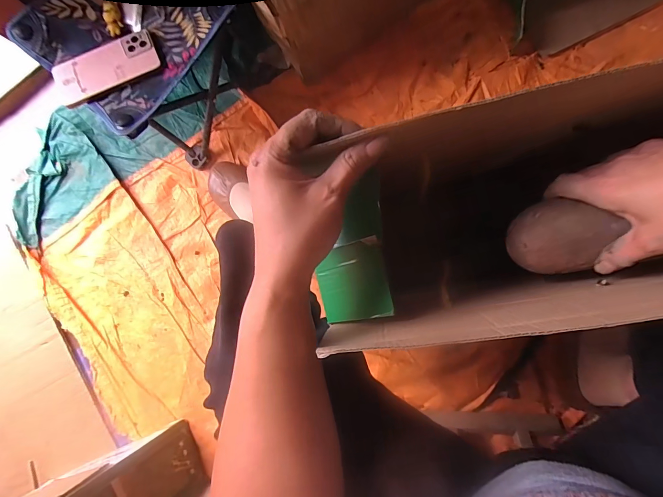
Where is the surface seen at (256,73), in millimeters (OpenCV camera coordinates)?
(-150, -350, 684)

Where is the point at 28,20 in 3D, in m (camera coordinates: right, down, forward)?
(-0.468, -0.352, 0.527)

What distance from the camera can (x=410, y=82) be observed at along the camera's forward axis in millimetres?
666

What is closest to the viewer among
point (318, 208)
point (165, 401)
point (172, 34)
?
point (318, 208)

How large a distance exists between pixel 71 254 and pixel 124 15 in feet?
1.66

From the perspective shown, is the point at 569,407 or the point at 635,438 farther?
the point at 569,407

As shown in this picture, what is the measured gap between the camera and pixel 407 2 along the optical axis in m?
0.64

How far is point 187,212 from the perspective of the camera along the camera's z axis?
723 mm

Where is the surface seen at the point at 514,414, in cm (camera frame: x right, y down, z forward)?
(32.5, 29.4, 60.5)

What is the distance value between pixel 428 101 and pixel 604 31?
12.87 inches

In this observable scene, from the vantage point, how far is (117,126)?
503 mm

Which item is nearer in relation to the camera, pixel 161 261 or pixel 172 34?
pixel 172 34

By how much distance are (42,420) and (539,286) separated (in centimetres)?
95.2

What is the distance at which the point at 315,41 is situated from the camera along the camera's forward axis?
1.858ft

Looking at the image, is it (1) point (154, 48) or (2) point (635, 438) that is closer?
(2) point (635, 438)

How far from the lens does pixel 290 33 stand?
0.52 metres

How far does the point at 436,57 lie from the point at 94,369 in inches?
37.36

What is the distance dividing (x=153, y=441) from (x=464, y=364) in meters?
0.57

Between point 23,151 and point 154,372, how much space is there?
2.049 feet

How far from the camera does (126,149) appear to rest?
29.06 inches

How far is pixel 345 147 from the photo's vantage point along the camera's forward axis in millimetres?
220

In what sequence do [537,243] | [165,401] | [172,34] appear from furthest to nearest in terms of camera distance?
[165,401] → [172,34] → [537,243]

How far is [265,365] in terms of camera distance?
21.2cm
